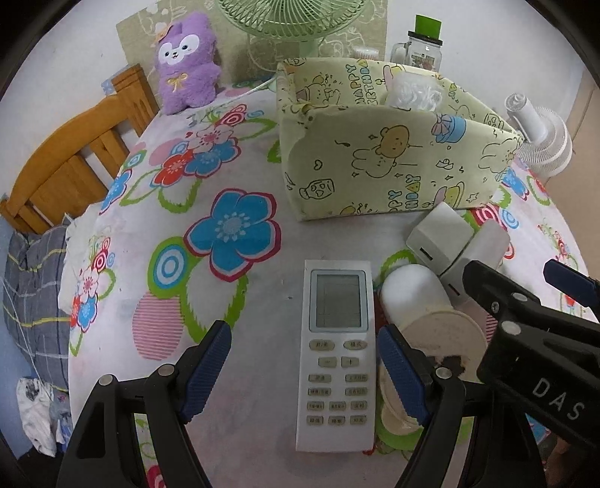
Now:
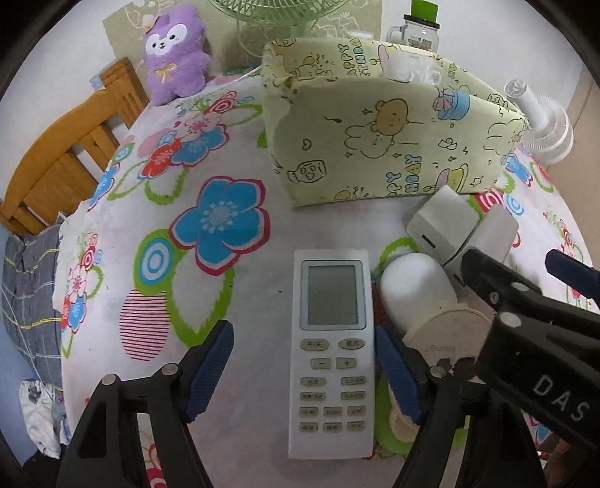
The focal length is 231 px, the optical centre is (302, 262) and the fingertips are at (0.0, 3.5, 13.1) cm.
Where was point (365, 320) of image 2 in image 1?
[368, 323]
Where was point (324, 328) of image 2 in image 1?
[330, 330]
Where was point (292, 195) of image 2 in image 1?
[302, 209]
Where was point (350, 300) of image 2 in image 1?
[354, 306]
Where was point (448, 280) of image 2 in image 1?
[443, 290]
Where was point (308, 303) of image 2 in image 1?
[316, 307]
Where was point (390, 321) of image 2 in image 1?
[391, 324]
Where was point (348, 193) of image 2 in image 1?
[353, 209]
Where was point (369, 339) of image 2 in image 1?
[370, 340]
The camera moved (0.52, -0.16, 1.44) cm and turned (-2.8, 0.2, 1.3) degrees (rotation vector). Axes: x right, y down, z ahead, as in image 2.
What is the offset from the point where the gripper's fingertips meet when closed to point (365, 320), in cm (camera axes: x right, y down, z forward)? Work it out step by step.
In image 1: (368, 323)
Lens distortion: too large to triangulate
Depth by eye: about 11.7 cm
Right of the camera: about 3.4 cm
Down from the camera: about 3.1 cm
From the fingertips = (right, down, depth) - fingertips = (3.4, 3.1, 11.7) - (0.0, 3.5, 13.1) = (3.4, -0.4, -1.4) cm
Between the fingers? maybe
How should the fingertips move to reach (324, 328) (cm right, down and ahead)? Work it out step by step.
In image 1: (330, 330)
Lens distortion: too large to triangulate
Depth by eye: about 11.6 cm
Right of the camera = (x - centre x) * depth / focal length = (324 - 302) * 11.6 / 231 = 1.1 cm
Down from the camera = (y - centre y) * depth / focal length = (328 - 262) * 11.6 / 231 = 3.3 cm
From the fingertips = (right, down, depth) - fingertips = (1.1, 3.3, 11.6) - (0.0, 3.5, 13.1) = (1.1, -0.2, -1.5) cm
Between the fingers? yes
